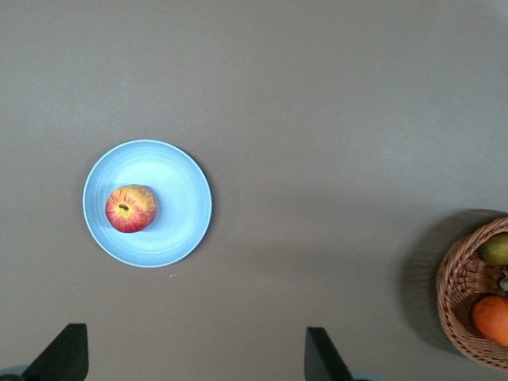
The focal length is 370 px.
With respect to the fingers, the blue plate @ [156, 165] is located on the left.
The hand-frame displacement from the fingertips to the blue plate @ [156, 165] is 9.0 centimetres to the left, 9.2 centimetres up and 42.3 centimetres forward.
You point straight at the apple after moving 11.7 centimetres to the left and 3.6 centimetres up.
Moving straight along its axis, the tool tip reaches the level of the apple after 37.1 centimetres.
